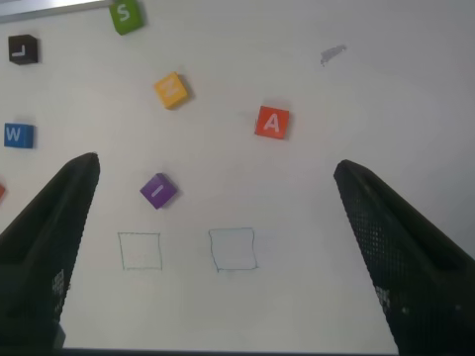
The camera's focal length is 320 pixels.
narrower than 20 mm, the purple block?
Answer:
No
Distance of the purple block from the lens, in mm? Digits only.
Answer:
361
